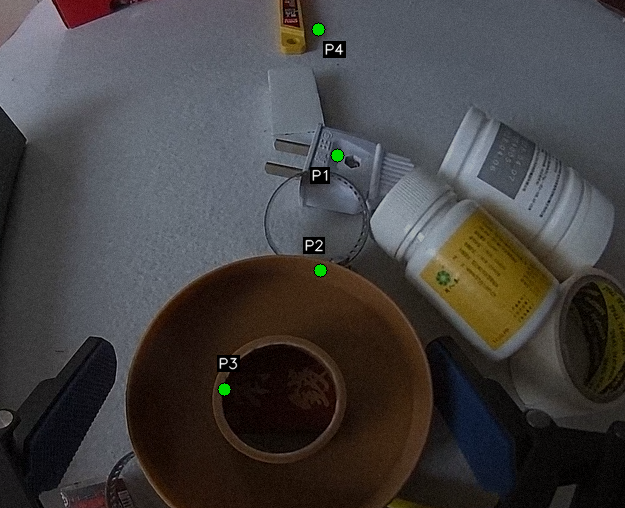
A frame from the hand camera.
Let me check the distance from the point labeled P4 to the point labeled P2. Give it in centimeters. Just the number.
17.7
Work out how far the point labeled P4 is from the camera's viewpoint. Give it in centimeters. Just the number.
20.3
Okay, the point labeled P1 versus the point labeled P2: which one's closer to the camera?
point labeled P2
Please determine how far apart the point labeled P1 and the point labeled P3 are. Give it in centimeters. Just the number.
9.0
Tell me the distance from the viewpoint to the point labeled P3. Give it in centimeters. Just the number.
8.8
